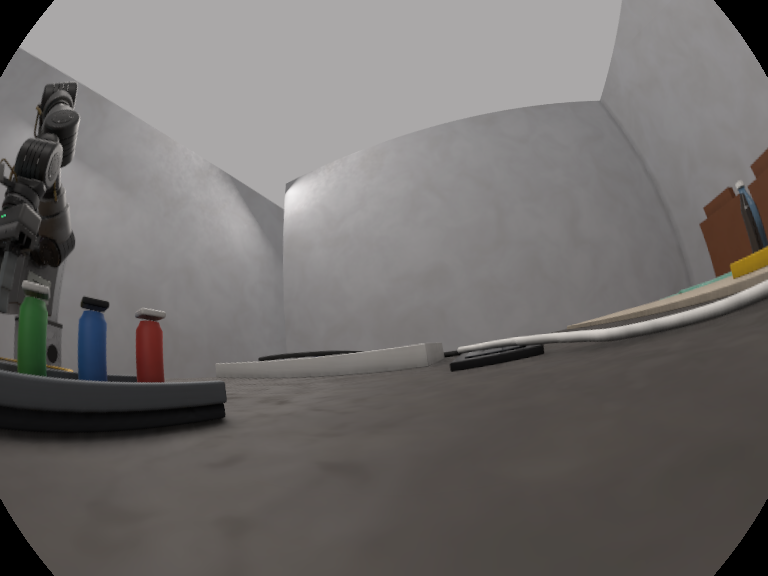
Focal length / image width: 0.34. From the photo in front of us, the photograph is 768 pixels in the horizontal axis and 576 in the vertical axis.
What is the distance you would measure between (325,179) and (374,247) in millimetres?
1079

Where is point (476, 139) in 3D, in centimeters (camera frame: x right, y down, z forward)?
(88.3, -141.7, 213.7)

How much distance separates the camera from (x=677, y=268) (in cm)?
124.0

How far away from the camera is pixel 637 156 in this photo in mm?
1488

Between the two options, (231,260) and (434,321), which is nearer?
(434,321)

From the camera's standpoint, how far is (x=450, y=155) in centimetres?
220.2

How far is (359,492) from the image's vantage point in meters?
0.049

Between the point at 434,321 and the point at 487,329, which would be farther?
the point at 434,321

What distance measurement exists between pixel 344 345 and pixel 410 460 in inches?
87.41

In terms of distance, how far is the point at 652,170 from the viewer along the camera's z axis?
1.356m

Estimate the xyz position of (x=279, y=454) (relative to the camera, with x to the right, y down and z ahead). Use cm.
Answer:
(-3.8, 6.0, 7.7)

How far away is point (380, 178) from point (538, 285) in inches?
67.88

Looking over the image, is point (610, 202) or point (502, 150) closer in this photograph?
point (610, 202)

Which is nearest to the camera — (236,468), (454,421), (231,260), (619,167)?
(236,468)

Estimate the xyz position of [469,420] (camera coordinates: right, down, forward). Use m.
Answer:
(0.036, 0.055, 0.097)

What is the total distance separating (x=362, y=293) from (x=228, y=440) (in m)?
2.162

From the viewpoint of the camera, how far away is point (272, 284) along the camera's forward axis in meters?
2.988

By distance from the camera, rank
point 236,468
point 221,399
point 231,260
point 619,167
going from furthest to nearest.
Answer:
point 231,260
point 619,167
point 221,399
point 236,468

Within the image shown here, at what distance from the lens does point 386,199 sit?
2347 millimetres

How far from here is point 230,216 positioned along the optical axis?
2482 mm

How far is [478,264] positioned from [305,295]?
1.594m

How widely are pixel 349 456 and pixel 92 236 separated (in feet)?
7.621

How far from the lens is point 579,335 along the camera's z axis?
0.216m
